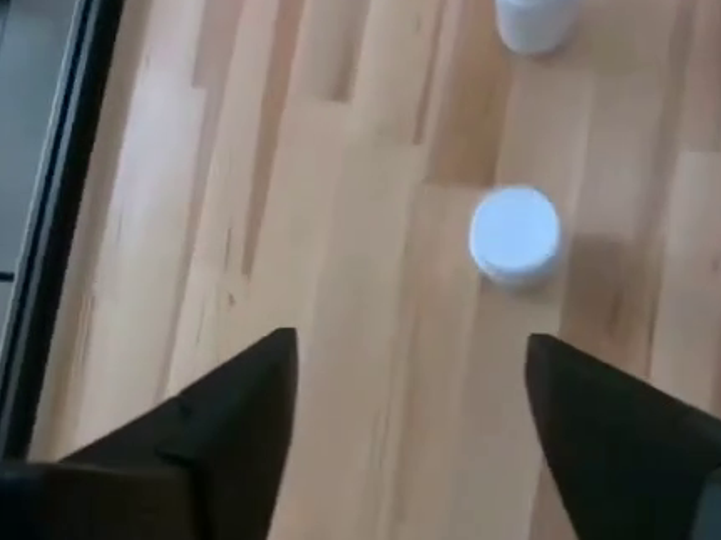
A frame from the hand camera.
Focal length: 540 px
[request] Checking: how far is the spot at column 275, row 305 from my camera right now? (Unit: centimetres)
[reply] The spot at column 275, row 305 sits about 32.3 centimetres away.
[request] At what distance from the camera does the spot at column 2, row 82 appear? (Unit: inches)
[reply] Estimated at 62.8 inches.
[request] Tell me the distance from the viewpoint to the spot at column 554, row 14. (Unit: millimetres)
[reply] Somewhere near 258 millimetres.
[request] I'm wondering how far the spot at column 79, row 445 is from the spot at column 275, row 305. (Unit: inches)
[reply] Straight line: 6.4 inches.
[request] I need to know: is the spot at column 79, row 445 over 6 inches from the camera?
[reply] Yes
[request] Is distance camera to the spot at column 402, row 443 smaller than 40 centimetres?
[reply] Yes
